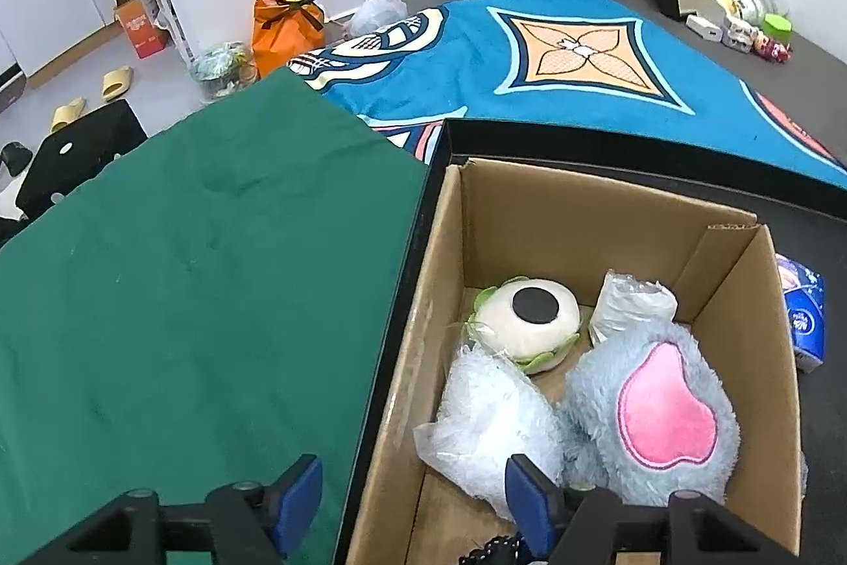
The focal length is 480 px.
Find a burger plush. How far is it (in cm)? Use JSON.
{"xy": [529, 318], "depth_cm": 22.4}
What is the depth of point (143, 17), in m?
1.253
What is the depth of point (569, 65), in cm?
38.5
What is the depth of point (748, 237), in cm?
17.8
